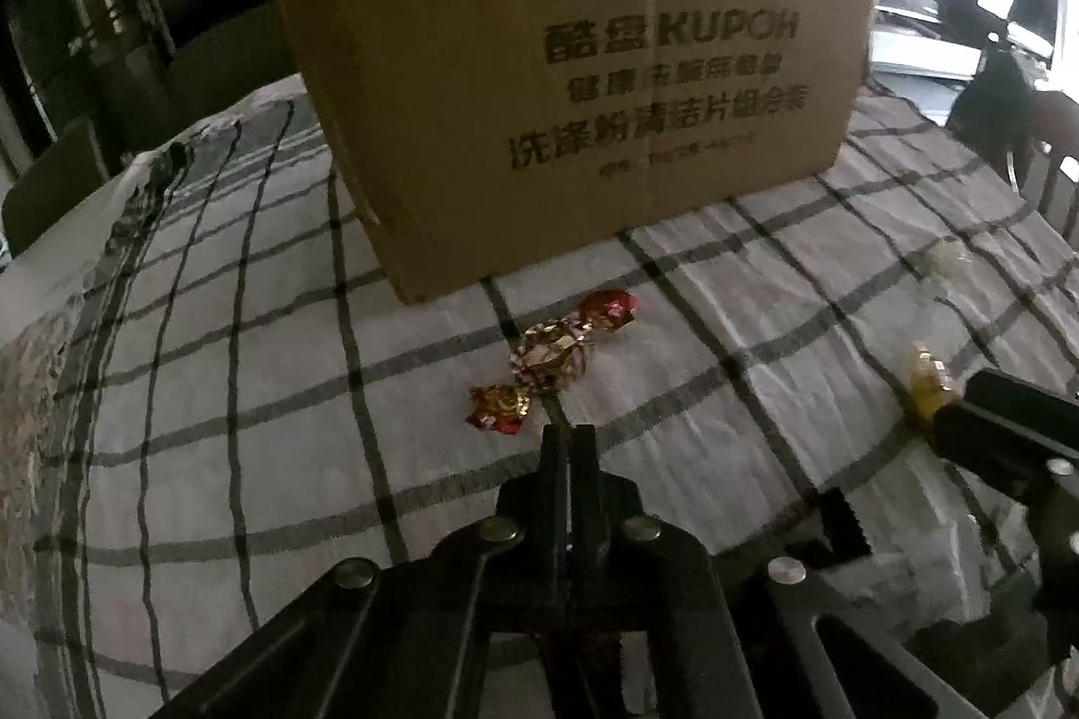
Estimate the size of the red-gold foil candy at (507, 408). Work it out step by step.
Physical size ≈ 1.8 cm
Edges: (473, 404), (528, 411)
Size in the image = sqrt((528 - 473)^2 + (411 - 404)^2) = 55 px
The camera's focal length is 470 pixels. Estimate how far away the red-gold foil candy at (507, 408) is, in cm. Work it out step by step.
Depth = focal length * physical size / size in the image = 470 * 1.8 / 55 = 15.4 cm
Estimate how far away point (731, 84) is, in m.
0.149
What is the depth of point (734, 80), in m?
0.149
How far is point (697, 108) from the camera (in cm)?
15.3
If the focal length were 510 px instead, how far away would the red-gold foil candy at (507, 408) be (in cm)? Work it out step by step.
Depth = focal length * physical size / size in the image = 510 * 1.8 / 55 = 16.7 cm
